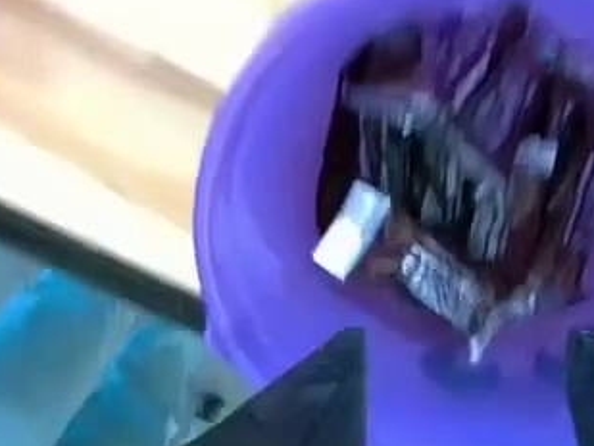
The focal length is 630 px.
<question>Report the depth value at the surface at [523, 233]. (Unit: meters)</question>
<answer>0.207 m</answer>
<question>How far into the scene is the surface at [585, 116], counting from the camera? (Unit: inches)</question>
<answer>7.9 in</answer>
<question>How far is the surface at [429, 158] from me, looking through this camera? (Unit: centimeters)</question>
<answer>19.7 cm</answer>
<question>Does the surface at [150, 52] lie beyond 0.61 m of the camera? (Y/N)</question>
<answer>N</answer>
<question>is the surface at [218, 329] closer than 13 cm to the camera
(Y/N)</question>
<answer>N</answer>
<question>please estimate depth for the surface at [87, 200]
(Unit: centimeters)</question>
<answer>30.1 cm</answer>
